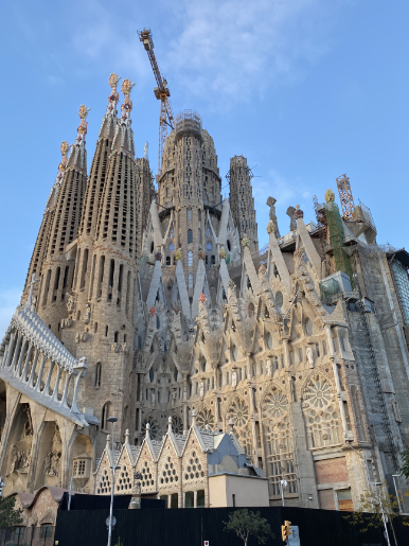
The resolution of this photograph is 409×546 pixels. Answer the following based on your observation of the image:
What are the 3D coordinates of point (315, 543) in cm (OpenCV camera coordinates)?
(456, 1112, 2039)

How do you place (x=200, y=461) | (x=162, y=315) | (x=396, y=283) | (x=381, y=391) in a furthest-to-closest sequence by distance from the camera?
(x=162, y=315) → (x=396, y=283) → (x=381, y=391) → (x=200, y=461)

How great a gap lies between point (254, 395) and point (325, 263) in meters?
13.7

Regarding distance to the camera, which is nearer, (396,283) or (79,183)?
(396,283)

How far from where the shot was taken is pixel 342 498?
29755mm

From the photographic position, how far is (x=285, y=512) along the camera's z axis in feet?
64.5

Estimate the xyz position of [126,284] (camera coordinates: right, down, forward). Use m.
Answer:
(-7.02, 1.04, 44.43)

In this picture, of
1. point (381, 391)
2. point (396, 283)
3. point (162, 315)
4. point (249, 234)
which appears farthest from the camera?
point (249, 234)

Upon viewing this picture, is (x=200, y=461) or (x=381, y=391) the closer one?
(x=200, y=461)

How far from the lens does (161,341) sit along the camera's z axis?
157 ft

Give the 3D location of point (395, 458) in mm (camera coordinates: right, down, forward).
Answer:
(11884, 11526, 30918)

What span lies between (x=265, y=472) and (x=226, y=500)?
10227 mm

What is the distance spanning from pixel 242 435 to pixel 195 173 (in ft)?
122

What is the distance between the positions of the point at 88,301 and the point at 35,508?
782 inches

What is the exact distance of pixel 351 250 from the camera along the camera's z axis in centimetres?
4107

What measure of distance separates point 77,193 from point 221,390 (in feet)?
98.2

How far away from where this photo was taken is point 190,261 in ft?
194

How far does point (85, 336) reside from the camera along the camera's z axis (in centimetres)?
4078

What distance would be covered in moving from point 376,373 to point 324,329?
481 centimetres

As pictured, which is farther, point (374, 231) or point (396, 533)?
point (374, 231)

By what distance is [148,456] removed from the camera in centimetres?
3096

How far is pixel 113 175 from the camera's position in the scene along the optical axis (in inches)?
1935

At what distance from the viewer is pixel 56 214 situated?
179 ft
